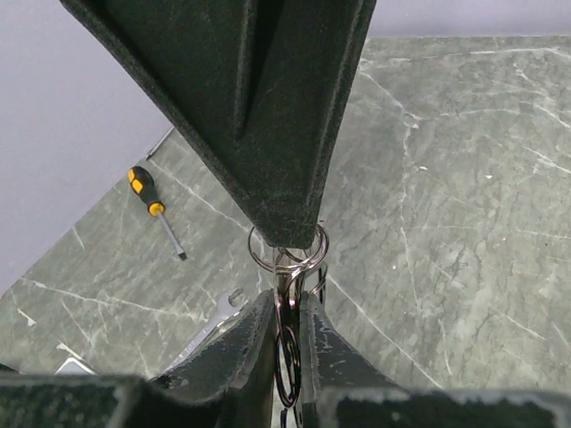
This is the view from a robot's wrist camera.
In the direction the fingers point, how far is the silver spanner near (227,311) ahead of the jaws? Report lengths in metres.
0.137 m

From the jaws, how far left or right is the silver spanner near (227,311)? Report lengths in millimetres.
left 73 mm

